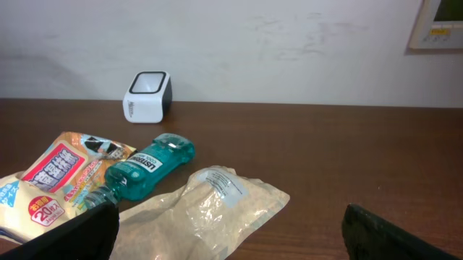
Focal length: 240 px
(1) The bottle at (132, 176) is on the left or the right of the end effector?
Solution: Left.
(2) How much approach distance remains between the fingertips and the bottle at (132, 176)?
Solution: Approximately 193 millimetres.
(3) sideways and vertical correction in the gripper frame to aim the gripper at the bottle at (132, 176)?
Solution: 134 millimetres left, then 122 millimetres down.
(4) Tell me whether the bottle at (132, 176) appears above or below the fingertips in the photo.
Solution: Above.
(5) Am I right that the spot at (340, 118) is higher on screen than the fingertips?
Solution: Yes.
